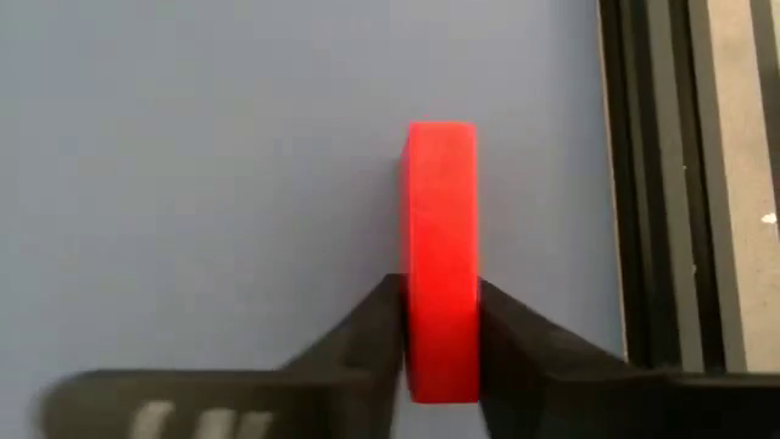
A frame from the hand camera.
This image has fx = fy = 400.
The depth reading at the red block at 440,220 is 8 centimeters.
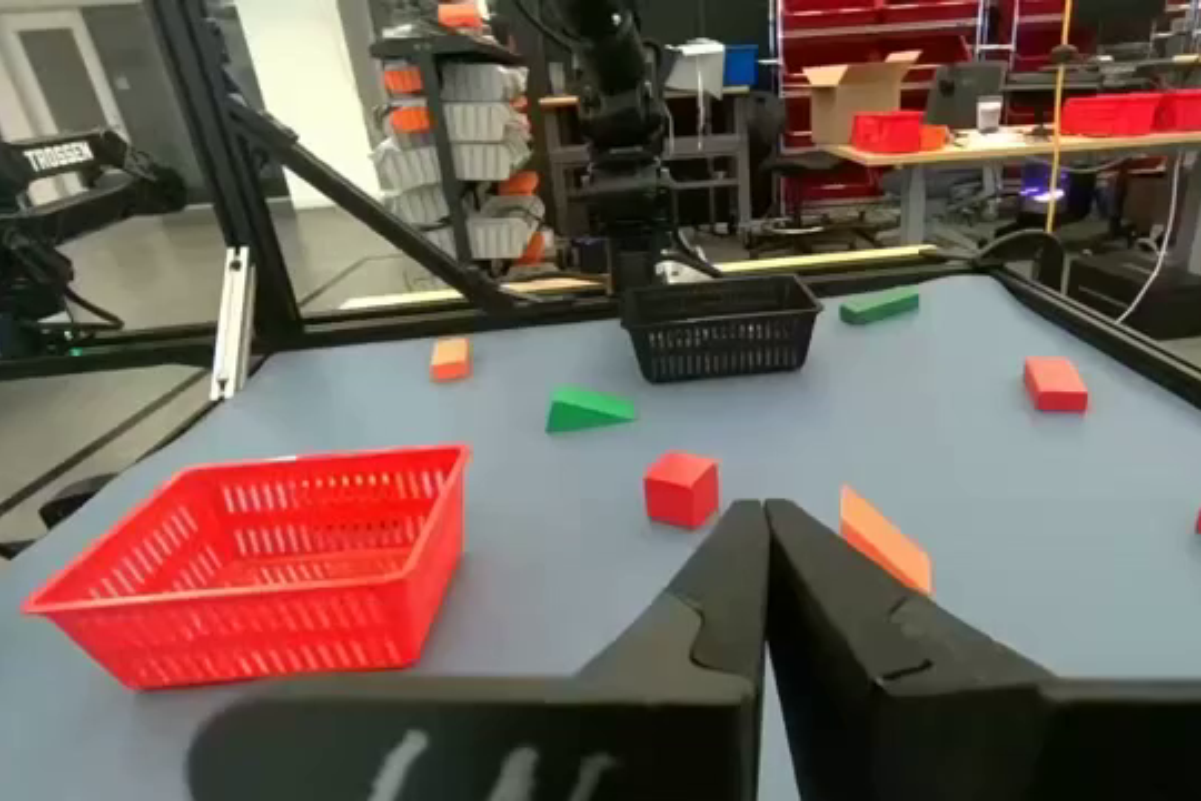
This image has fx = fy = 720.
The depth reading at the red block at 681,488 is 37 centimeters.
